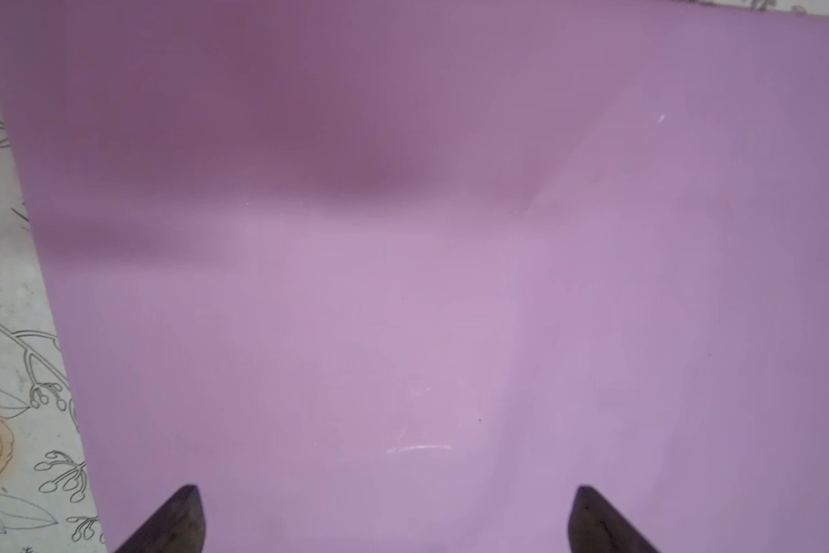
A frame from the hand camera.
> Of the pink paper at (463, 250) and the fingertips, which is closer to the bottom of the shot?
The fingertips.
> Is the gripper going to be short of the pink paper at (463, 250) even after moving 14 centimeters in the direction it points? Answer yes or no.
No.
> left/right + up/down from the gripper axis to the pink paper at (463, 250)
Right: 2.6 centimeters, up: 2.3 centimeters.
